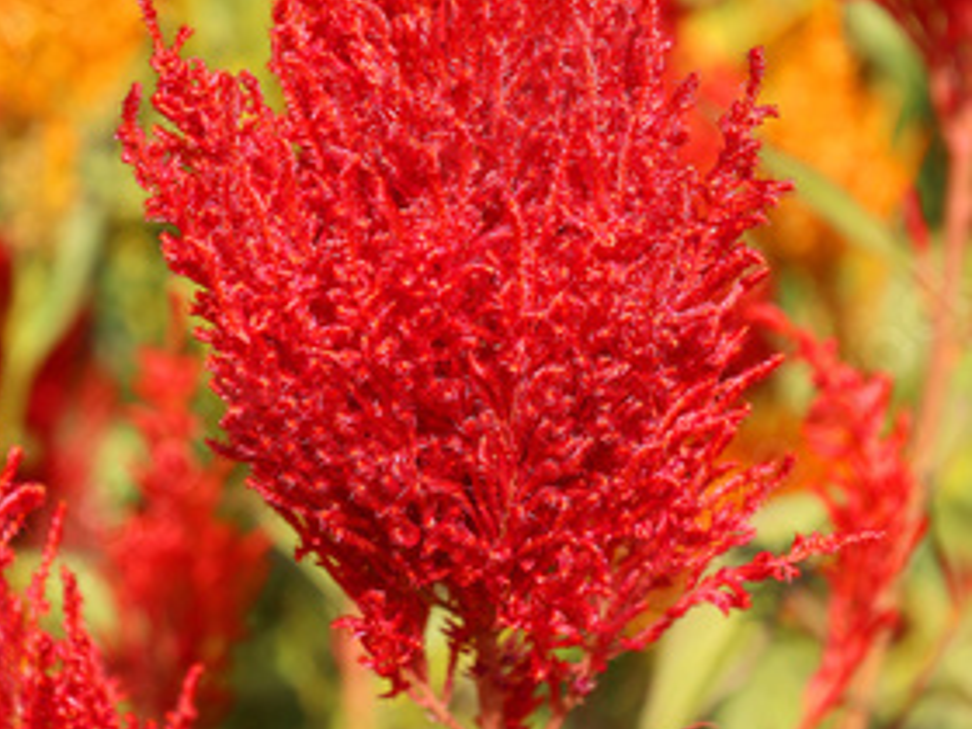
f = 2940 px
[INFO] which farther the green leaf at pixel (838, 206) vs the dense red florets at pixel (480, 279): The green leaf
